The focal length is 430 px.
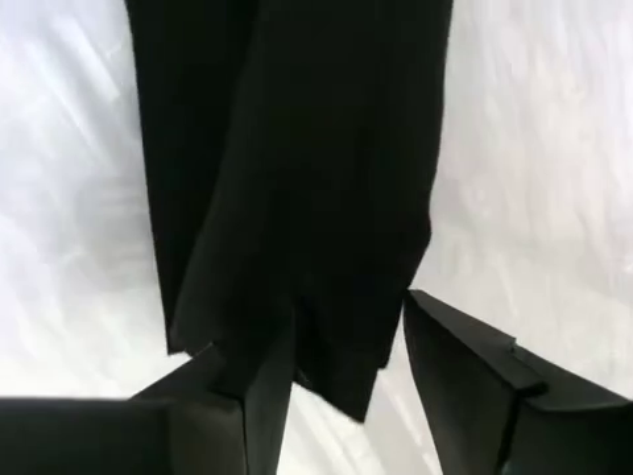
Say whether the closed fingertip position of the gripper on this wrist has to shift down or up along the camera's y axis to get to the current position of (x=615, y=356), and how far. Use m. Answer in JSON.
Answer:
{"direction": "down", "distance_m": 0.039}

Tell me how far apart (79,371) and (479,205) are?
0.168m

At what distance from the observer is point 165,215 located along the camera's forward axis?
150 millimetres

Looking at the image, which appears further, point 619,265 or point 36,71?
point 619,265

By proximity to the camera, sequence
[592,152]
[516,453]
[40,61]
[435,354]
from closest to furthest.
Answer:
1. [516,453]
2. [435,354]
3. [40,61]
4. [592,152]

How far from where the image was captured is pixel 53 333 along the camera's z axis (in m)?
0.152

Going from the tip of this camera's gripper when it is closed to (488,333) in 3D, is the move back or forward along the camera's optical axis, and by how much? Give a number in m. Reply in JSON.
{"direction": "back", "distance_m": 0.029}

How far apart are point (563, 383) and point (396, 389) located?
0.436 feet

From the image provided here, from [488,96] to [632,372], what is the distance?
163mm

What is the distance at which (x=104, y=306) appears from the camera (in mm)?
153

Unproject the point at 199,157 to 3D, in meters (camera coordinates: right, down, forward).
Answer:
(-0.040, -0.028, 0.148)

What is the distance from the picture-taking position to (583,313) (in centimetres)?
19.9

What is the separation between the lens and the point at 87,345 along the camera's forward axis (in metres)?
0.156

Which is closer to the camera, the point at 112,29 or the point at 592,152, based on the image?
the point at 112,29

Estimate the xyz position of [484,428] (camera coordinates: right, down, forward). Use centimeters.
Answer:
(2.7, 3.1, 6.8)

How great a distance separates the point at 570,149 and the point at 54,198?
0.644 ft

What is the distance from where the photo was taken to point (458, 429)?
0.253ft

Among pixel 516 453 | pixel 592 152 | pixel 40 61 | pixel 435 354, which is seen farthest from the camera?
pixel 592 152

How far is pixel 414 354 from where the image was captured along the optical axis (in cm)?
9.9

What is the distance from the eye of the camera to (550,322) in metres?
0.196

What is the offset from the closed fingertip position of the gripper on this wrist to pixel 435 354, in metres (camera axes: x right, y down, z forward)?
(0.014, 0.003, -0.024)

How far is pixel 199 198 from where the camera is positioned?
0.495 ft

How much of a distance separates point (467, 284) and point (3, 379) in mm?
183

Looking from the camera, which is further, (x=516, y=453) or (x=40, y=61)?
(x=40, y=61)

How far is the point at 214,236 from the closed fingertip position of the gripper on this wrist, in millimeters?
66

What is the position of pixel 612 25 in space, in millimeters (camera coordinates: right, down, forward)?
(115, -82, 165)

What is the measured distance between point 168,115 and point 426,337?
10.9 cm
